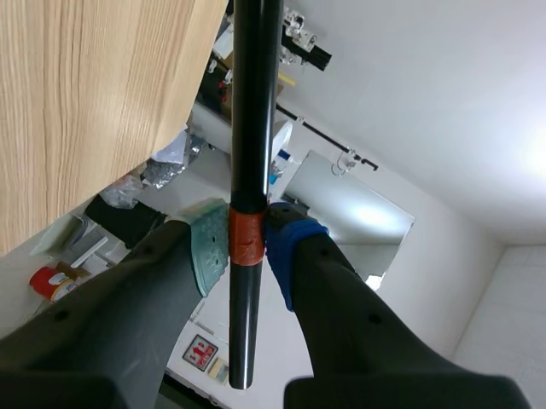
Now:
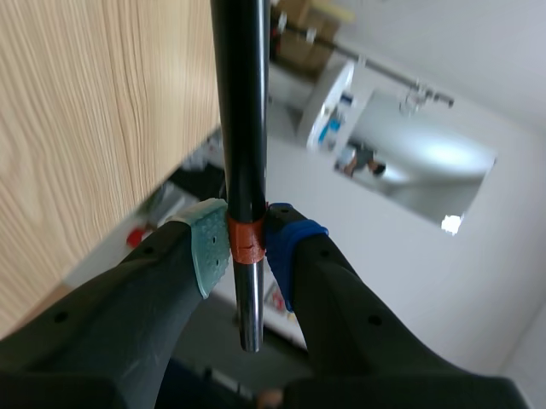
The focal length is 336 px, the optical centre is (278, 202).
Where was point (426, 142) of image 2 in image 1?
[354, 203]
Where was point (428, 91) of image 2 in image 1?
[356, 156]
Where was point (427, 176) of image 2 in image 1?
[354, 234]
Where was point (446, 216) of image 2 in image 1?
[369, 275]
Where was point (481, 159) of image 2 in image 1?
[400, 222]
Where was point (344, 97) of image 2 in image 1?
[282, 152]
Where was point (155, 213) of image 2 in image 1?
[72, 252]
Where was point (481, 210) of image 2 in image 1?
[400, 269]
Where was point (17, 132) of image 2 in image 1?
out of view
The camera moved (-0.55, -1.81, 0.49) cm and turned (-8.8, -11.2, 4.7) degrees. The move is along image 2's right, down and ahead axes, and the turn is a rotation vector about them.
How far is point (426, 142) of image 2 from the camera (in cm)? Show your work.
Match in image 1: (354, 203)
Lens distortion: small
Corrected for the turn = (354, 203) rotated by (8.8, 11.2, -4.7) degrees = (426, 140)
Parallax in y = 140 - 142 = -2 px, too small to triangulate
Depth by eye ≈ 221.8 cm
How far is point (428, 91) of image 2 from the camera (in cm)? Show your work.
Match in image 1: (356, 156)
Lens distortion: small
Corrected for the turn = (356, 156) rotated by (8.8, 11.2, -4.7) degrees = (427, 87)
Parallax in y = 87 - 91 = -4 px, too small to triangulate
Depth by eye ≈ 141.9 cm
